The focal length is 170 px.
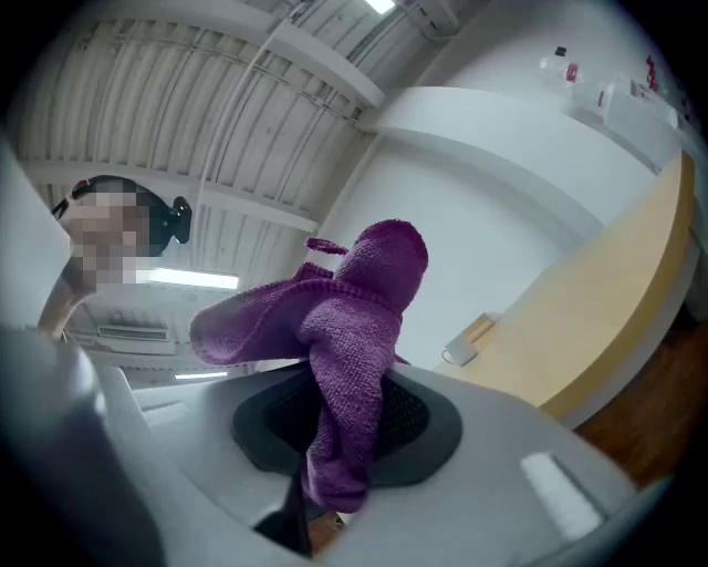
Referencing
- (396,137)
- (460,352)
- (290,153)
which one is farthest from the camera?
(290,153)

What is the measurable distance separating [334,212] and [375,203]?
1.762 ft

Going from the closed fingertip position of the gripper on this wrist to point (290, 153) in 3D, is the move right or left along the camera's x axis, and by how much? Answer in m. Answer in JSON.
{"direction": "left", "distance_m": 0.641}

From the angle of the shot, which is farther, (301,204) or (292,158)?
(301,204)

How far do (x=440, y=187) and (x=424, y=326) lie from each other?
1.005 m

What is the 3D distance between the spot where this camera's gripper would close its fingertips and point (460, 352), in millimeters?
528

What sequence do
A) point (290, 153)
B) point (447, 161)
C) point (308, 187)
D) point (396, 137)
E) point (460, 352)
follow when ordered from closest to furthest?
point (460, 352), point (447, 161), point (396, 137), point (290, 153), point (308, 187)

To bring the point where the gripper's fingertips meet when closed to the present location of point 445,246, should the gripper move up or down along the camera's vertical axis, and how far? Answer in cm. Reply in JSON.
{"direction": "up", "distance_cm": 26.7}

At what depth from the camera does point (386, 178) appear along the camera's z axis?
141.2 cm

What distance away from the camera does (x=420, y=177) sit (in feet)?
3.837

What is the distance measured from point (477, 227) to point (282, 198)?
1930 millimetres

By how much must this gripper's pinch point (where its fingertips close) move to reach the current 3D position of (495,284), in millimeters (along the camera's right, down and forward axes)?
(828, -20, 689)

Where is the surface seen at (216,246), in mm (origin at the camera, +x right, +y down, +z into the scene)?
(-1685, -396, 1729)

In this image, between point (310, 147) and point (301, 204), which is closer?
point (310, 147)

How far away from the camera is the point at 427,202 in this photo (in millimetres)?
1131

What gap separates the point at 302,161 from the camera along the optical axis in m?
1.579

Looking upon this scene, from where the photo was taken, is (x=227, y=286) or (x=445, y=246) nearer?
(x=445, y=246)

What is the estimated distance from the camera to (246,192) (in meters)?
1.499

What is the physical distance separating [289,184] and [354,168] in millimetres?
753

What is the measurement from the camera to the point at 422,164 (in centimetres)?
115.7

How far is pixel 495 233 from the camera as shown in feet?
2.627

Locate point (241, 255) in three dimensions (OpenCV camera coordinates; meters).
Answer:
(-1.478, -0.308, 1.999)

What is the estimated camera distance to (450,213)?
1005 mm

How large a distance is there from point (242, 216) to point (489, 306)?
2.404 metres

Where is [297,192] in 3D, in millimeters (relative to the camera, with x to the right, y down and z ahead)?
(-652, -1017, 1802)

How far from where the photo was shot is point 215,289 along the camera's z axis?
2174 mm

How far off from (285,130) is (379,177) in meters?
1.064
